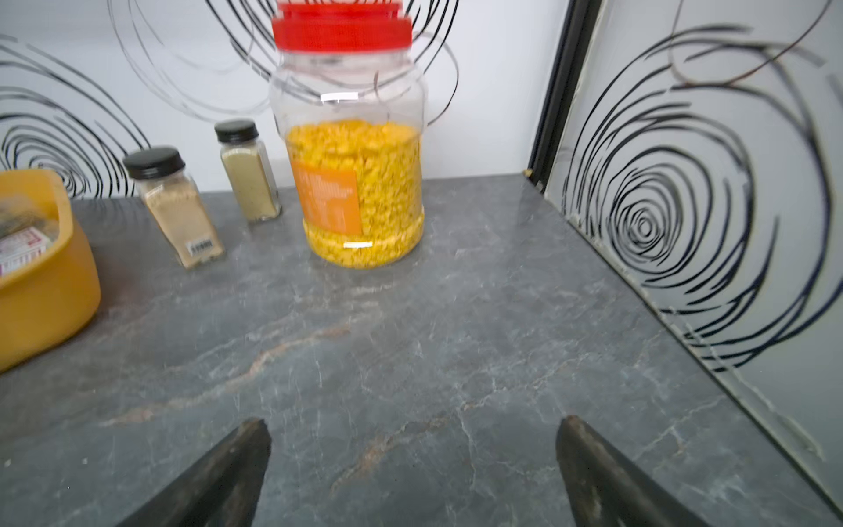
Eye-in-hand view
<question>Operator question: how far should I jog the arm left/right and up/down to center on the red lid at (311, 28) (cm)?</question>
<answer>6.9 left / 13.1 up</answer>
<question>Camera view: the shallow yellow plastic tray at (63, 301) left or right of the gripper?</question>
<answer>left</answer>
<question>Would the hand remain short of the red lid at (311, 28) following a 10 cm forward move along its axis?</question>
<answer>yes</answer>
<question>What's the along-axis gap between the gripper tips and the shallow yellow plastic tray at (63, 301) (cm)? Number only.</question>
<answer>12.6</answer>
